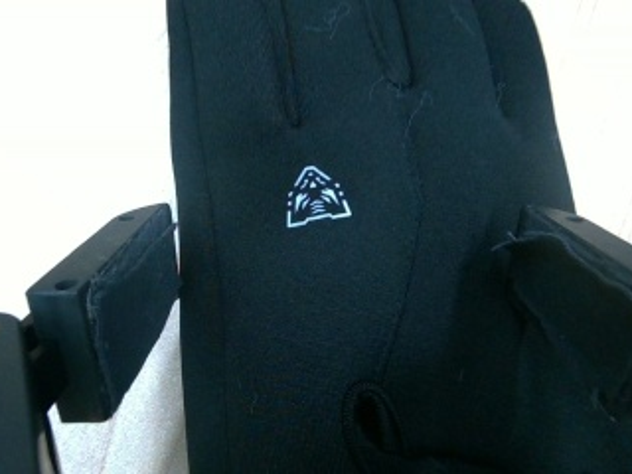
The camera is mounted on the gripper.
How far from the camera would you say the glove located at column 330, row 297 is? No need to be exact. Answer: The depth is 10 cm.
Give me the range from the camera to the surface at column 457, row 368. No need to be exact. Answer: It's roughly 10 cm from the lens.
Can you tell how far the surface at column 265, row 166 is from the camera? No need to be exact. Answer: 11 cm, roughly.
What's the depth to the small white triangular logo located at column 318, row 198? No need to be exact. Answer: 11 cm from the camera.
